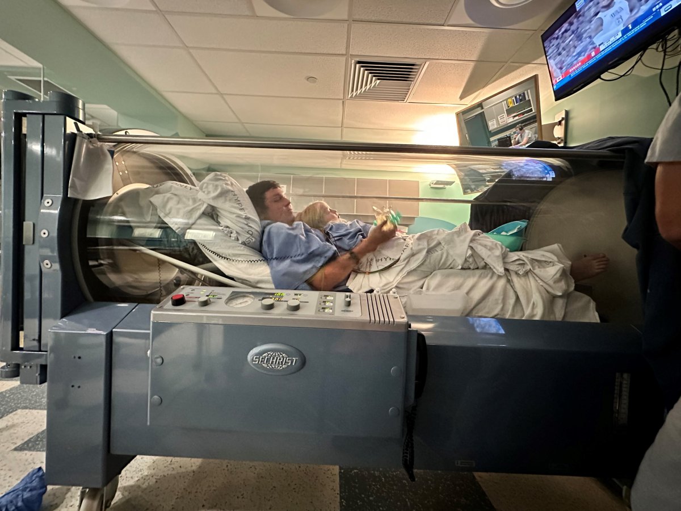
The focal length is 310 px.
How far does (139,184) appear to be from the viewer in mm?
1098

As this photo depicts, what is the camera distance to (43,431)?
52.6 inches

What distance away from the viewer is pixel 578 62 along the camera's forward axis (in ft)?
6.06

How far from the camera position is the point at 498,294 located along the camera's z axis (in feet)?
3.33

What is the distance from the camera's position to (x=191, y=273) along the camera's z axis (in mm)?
1047

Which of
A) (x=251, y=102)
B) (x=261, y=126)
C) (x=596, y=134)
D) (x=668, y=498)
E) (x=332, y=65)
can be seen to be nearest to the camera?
(x=668, y=498)

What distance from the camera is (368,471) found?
48.6 inches

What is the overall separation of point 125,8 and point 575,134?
3543mm

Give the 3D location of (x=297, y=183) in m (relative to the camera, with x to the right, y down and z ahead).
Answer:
(-0.16, -0.27, 1.16)

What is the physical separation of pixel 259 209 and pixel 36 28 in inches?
108

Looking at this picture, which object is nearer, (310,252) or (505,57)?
(310,252)

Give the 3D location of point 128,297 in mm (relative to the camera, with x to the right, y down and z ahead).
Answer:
(-725, 145, 1060)

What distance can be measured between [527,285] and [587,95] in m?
2.24

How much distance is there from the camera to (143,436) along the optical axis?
88 cm

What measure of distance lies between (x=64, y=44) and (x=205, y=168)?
8.39ft

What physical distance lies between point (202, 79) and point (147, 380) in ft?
10.8

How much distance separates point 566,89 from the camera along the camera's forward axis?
6.50 ft

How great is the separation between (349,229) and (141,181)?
2.53 feet

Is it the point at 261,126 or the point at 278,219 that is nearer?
the point at 278,219

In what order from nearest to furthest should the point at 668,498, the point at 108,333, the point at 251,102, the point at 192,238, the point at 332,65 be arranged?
1. the point at 668,498
2. the point at 108,333
3. the point at 192,238
4. the point at 332,65
5. the point at 251,102

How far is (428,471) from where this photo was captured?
4.10ft

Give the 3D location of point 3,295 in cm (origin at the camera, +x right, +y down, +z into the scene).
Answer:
(-101, 12, 93)

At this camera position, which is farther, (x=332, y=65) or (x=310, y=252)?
(x=332, y=65)
